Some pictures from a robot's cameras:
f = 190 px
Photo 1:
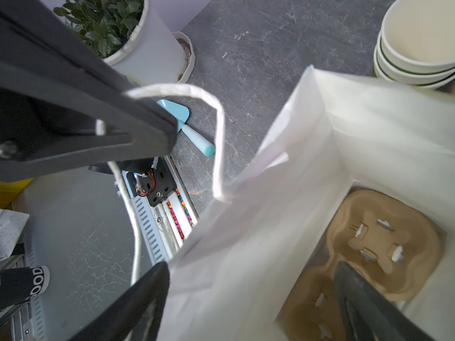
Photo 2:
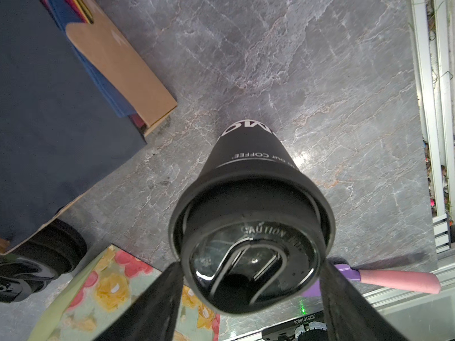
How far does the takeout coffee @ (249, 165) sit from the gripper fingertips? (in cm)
5.1 centimetres
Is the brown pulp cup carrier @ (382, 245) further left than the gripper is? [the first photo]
nope
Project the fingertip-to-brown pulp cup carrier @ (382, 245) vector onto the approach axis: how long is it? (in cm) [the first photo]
9.1 centimetres
